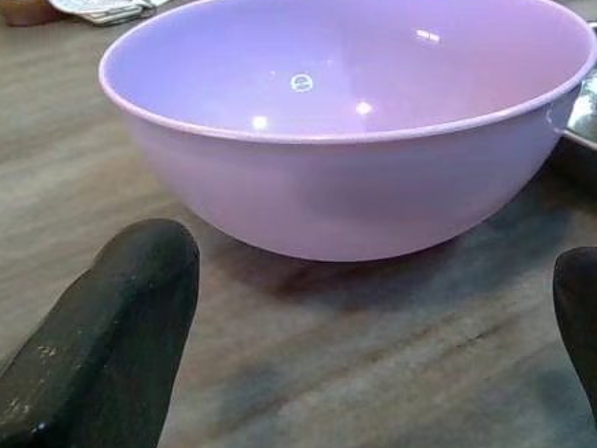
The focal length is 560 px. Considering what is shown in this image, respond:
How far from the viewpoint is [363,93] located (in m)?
0.224

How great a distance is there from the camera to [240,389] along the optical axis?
0.142 m

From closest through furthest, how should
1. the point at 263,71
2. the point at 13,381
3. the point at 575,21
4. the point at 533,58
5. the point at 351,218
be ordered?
the point at 13,381, the point at 351,218, the point at 575,21, the point at 533,58, the point at 263,71

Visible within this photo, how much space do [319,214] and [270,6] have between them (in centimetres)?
12.1

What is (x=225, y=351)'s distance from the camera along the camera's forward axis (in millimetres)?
153

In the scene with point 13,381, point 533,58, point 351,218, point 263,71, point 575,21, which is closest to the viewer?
point 13,381

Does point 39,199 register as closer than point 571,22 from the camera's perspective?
No

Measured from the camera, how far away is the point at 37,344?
66mm

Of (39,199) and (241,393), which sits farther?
(39,199)

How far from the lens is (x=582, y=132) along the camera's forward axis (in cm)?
21.7

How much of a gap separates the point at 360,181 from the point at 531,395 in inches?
2.69

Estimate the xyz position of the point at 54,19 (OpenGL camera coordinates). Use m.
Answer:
(-0.197, 0.165, -0.459)

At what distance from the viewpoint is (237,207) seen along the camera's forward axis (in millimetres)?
140

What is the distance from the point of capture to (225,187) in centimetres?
13.5

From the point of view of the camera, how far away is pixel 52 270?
0.631 ft

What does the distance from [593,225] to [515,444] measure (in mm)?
92

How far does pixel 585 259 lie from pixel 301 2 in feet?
0.554

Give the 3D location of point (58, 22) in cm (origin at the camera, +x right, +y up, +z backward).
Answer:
(-19.2, 16.2, -45.5)

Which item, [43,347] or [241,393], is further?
[241,393]

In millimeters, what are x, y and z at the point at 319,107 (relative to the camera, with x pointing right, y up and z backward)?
(9, 47, -223)

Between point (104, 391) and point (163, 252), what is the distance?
2.7cm

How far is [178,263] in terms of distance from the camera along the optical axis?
9.0 cm

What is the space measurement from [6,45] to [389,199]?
0.395 metres
